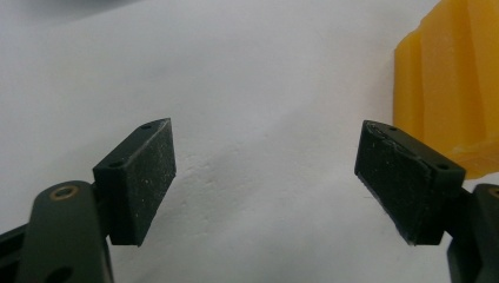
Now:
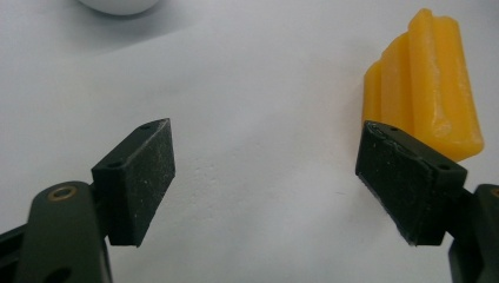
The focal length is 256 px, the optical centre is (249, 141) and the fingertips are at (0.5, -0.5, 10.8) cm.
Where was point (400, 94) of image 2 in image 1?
[454, 70]
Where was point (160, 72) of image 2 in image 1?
[146, 47]
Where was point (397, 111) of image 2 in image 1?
[450, 93]
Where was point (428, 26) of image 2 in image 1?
out of view
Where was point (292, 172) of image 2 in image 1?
[309, 172]
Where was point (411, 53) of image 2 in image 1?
[472, 15]
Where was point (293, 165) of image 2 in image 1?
[310, 163]
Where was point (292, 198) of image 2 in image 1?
[309, 204]
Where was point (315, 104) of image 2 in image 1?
[336, 86]
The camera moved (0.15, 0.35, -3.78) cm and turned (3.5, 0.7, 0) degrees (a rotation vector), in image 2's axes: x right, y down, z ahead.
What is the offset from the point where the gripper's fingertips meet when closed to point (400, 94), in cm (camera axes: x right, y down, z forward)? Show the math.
In image 1: (454, 70)
Lens distortion: small
Without the rotation = (454, 70) rotated by (-3.5, -0.7, 0) degrees = (446, 87)
Disparity in x = 446 - 400 = 46 px
Pixels from centre = 446 - 249 = 197 px
Depth = (focal length * move right - pixels from centre * move ahead) / disparity = (256 * 0.15 - 197 * (-3.78)) / 46 = (38.4 - (-744.66)) / 46 = 783.06 / 46 = 17.0 cm
Right of the camera = (x - centre x) * depth / focal length = (400 - 249) * 17.0 / 256 = 10.0 cm
Down from the camera = (y - centre y) * depth / focal length = (94 - 141) * 17.0 / 256 = -3.1 cm
From the fingertips = (right, down, depth) - fingertips = (10.0, -3.1, 17.0) - (0.5, -0.5, 10.8) = (9.5, -2.6, 6.2) cm
Between the fingers? no
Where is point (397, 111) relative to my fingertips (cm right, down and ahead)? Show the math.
In image 1: (450, 93)
Lens distortion: small
Without the rotation = (450, 93) rotated by (-3.5, -0.7, 0) degrees = (443, 109)
Disparity in x = 443 - 397 = 46 px
Pixels from centre = 443 - 249 = 194 px
Depth = (focal length * move right - pixels from centre * move ahead) / disparity = (256 * 0.15 - 194 * (-3.78)) / 46 = (38.4 - (-733.32)) / 46 = 771.72 / 46 = 16.8 cm
Right of the camera = (x - centre x) * depth / focal length = (397 - 249) * 16.8 / 256 = 9.7 cm
Down from the camera = (y - centre y) * depth / focal length = (111 - 141) * 16.8 / 256 = -2.0 cm
From the fingertips = (right, down, depth) - fingertips = (9.7, -2.0, 16.8) - (0.5, -0.5, 10.8) = (9.2, -1.5, 6.0) cm
Between the fingers? no
